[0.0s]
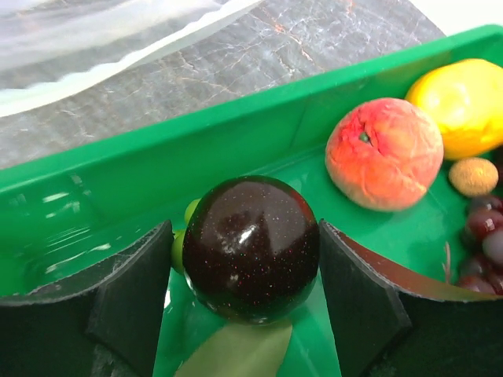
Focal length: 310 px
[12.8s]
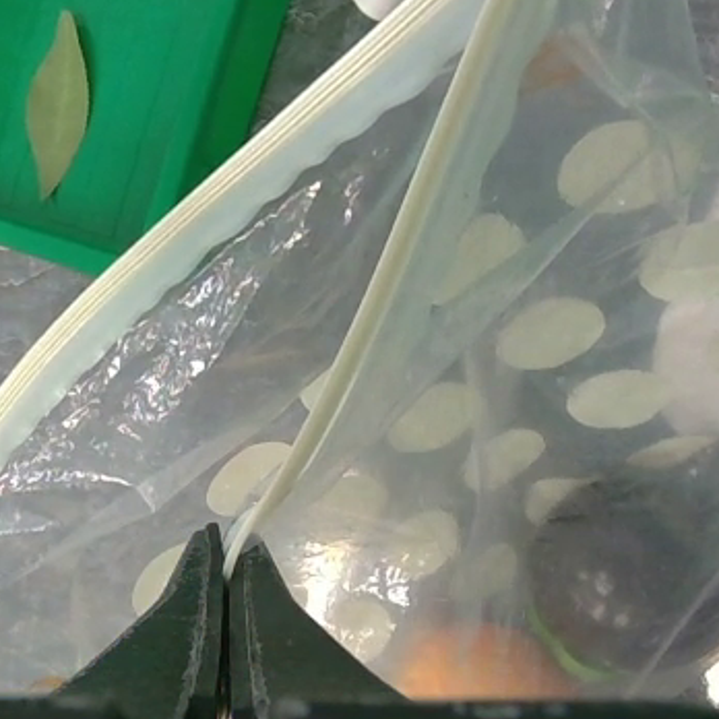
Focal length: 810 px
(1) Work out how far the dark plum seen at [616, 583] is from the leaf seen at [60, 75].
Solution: I get 37.2 centimeters.
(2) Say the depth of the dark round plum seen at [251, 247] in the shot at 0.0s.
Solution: Roughly 12.0 centimeters.
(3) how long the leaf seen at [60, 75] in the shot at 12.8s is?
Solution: It's 10.2 centimeters long.
